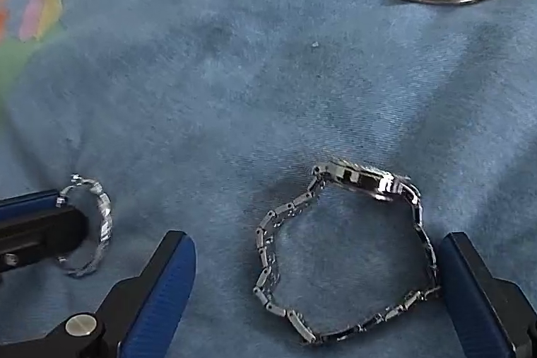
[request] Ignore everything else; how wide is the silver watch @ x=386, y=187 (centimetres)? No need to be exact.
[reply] 5 centimetres wide.
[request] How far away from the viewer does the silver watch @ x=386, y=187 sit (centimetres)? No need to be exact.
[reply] It's 11 centimetres away.
